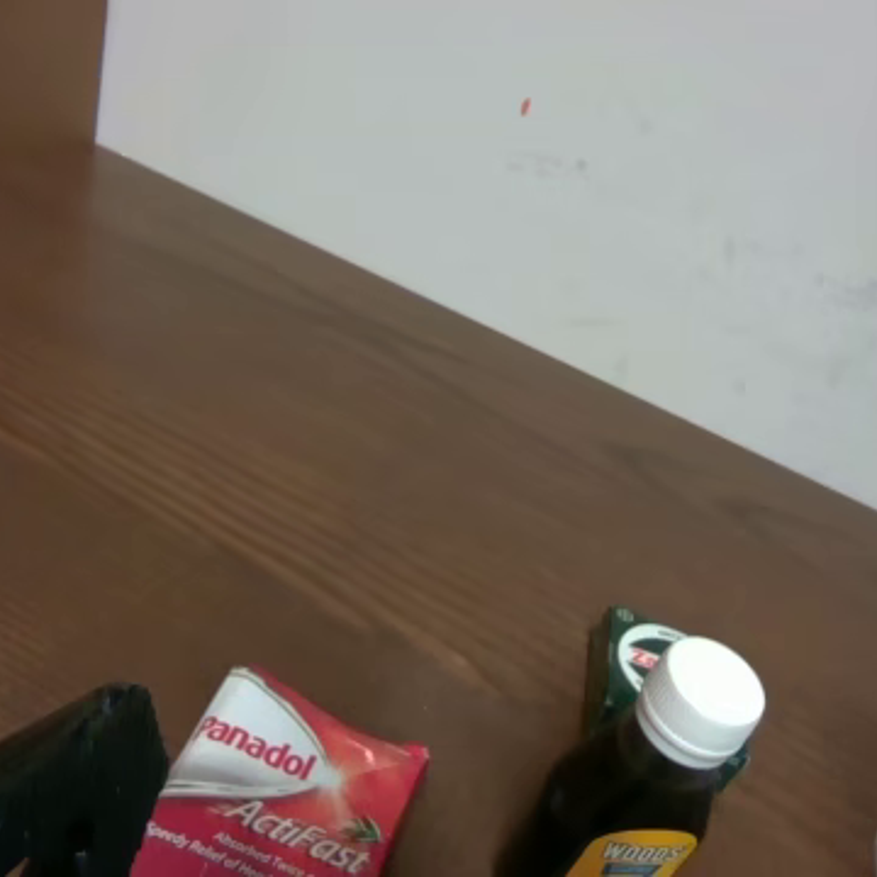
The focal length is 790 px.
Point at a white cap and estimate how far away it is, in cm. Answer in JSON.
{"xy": [702, 697], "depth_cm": 20.4}
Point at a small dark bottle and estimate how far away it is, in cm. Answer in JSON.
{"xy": [617, 824], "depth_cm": 21.7}
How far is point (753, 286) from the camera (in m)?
0.56
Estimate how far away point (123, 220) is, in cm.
57.3
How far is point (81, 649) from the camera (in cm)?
27.7
